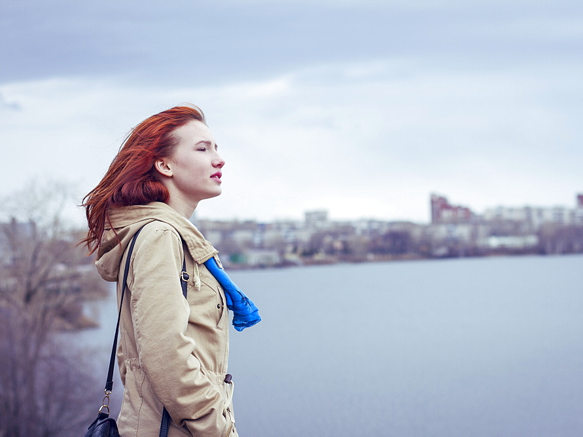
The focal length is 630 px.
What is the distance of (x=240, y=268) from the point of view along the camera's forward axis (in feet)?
227

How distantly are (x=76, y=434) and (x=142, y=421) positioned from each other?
64.3ft

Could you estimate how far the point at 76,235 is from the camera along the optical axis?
2324 cm

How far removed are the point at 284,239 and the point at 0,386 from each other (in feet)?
186

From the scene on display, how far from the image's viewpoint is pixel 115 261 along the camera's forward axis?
5.16 ft

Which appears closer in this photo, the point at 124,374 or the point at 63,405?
the point at 124,374

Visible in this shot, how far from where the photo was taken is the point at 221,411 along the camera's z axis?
4.78ft

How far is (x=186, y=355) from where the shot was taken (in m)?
1.38

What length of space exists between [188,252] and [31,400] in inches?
806

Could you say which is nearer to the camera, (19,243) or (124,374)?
(124,374)

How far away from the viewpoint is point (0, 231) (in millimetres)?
25250

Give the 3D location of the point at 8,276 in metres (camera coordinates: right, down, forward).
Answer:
(-10.78, 2.20, 24.22)

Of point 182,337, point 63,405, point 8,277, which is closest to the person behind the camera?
point 182,337

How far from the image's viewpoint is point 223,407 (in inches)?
58.1

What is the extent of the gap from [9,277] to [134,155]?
985 inches

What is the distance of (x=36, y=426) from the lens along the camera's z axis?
62.7ft

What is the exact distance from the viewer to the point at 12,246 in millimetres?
24802

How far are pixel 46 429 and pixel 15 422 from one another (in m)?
0.90

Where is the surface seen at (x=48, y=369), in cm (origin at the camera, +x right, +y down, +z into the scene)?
(-794, 494, 2074)

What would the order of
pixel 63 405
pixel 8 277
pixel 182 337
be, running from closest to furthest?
pixel 182 337 < pixel 63 405 < pixel 8 277

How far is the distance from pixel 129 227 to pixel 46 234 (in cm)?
2566

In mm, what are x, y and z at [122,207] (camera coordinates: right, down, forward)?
(-421, -28, 1579)

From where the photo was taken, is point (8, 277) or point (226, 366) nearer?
point (226, 366)
